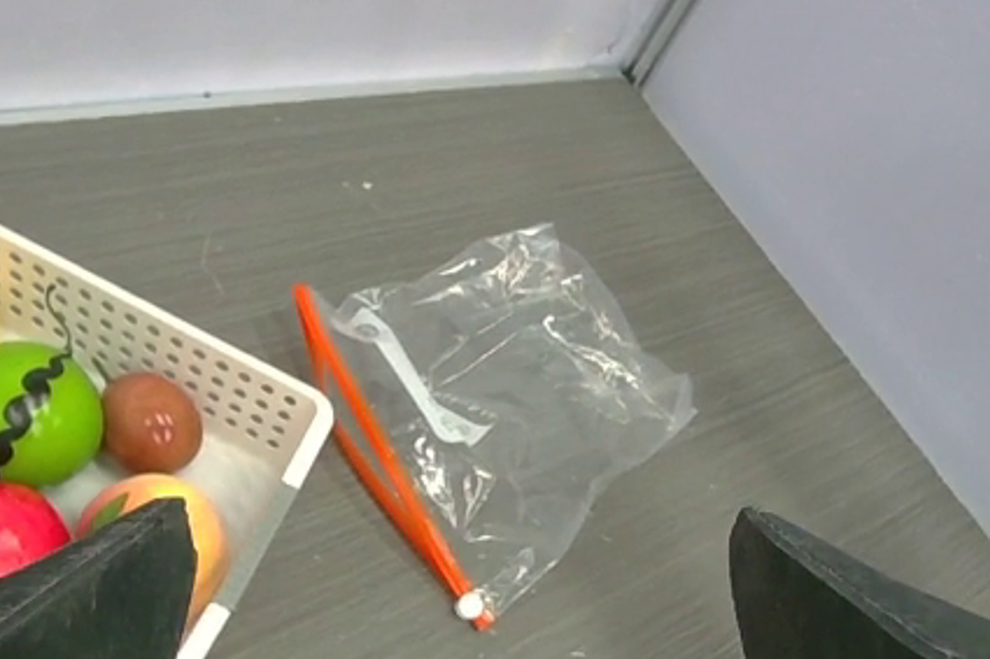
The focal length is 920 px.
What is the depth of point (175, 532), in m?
0.14
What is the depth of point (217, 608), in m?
0.45
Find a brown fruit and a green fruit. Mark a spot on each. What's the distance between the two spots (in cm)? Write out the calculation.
Brown fruit: at (154, 427), depth ≈ 52.0 cm
Green fruit: at (19, 408), depth ≈ 46.3 cm
Offset across the image ≈ 5.1 cm
Depth offset = 52.0 - 46.3 = 5.7 cm
Total distance = sqrt(offset across the image^2 + depth offset^2) = sqrt(5.1^2 + 5.7^2) = 7.6 cm
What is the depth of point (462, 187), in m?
0.81
